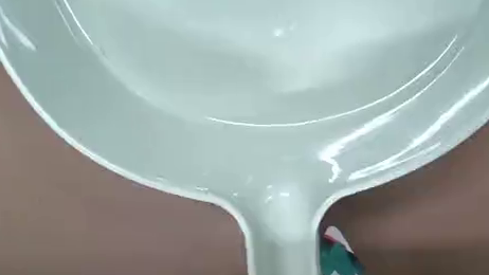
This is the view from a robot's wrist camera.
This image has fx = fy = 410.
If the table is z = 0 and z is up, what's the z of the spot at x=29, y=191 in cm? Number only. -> 0.0
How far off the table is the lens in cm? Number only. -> 21.1
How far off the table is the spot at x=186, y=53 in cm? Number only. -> 0.0
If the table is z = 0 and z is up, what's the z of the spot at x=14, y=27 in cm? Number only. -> 3.4
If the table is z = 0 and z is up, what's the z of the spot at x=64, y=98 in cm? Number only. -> 4.3
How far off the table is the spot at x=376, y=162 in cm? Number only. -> 3.7
